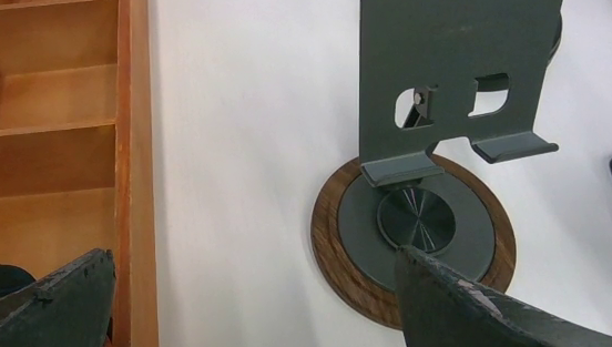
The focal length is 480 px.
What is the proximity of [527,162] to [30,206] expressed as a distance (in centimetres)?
25.2

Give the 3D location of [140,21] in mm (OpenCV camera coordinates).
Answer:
(-92, -84, 262)

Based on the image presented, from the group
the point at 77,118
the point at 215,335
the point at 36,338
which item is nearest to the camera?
the point at 36,338

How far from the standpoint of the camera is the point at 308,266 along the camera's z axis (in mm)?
217

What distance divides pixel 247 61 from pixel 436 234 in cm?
15.1

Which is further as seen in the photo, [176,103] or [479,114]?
[176,103]

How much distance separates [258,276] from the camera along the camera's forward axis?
21.3 cm

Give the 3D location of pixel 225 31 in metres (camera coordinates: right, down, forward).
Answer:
(-0.052, -0.089, 0.304)

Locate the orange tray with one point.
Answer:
(139, 153)

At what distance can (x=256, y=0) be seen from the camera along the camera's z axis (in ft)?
1.060

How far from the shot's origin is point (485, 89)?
6.80 inches

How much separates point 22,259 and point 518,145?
0.212m

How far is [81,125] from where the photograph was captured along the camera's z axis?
19.4 centimetres

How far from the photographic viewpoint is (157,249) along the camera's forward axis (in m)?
0.216

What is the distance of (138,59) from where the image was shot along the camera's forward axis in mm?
237

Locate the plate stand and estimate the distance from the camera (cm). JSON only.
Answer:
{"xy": [462, 42], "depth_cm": 16.0}

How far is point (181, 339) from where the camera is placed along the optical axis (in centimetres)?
19.4

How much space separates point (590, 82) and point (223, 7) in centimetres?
22.7

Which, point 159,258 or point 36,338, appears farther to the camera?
point 159,258
